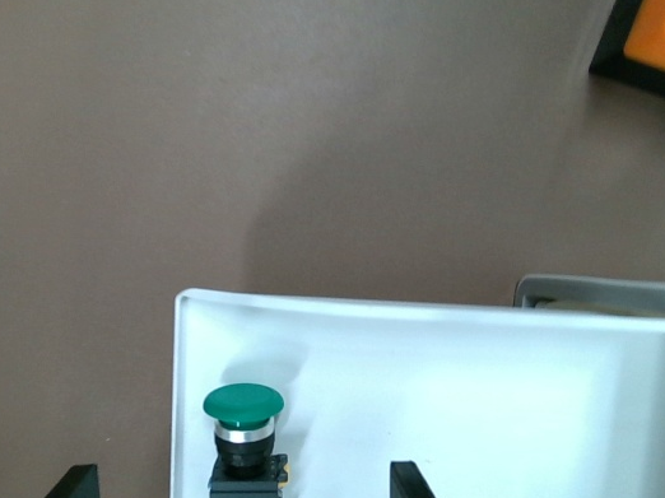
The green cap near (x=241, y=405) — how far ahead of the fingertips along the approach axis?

6.9 cm.

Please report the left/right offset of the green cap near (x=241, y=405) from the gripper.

Left by 0.5 cm.

